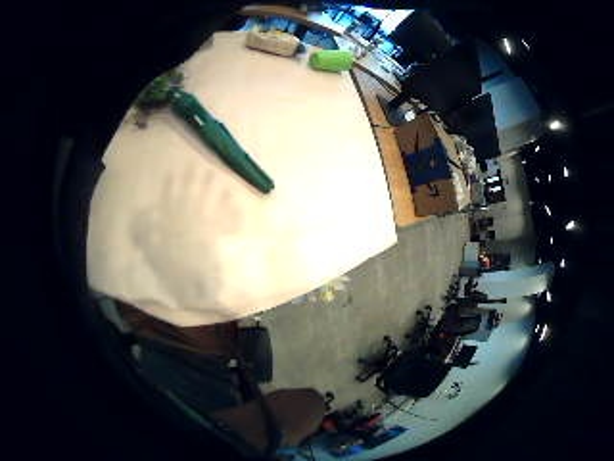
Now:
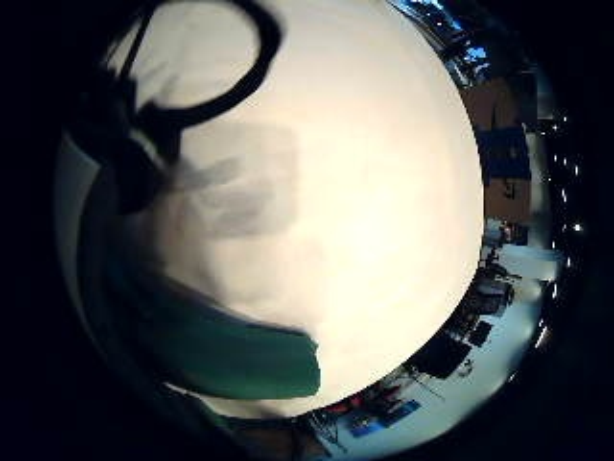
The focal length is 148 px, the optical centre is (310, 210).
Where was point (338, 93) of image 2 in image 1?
[293, 135]
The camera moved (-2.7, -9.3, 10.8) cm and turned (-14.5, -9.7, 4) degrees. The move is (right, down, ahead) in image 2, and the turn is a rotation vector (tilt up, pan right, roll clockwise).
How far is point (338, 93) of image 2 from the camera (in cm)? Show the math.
Match in image 1: (293, 135)
Lens distortion: too large to triangulate
Depth by eye ≈ 10.6 cm
